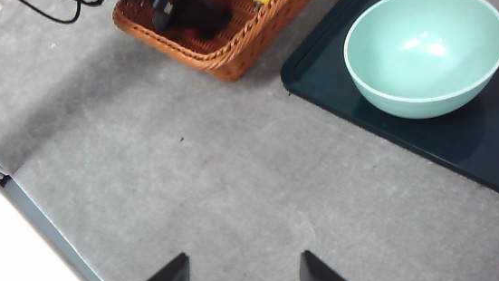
Suppose the dark green tray at (477,140) gets flicked horizontally so it leaves the picture as soon as possible. Does it go left or right?
Options: right | left
Answer: right
Which way should a virtual pan shift the view, left or right, so that the teal bowl at (427,46) drifts toward the centre?
Options: right | left
Answer: right
Sorting detections by x ascending, would the teal bowl at (427,46) come before or after an object sitting exactly at the image centre?
Options: after | before
Answer: after
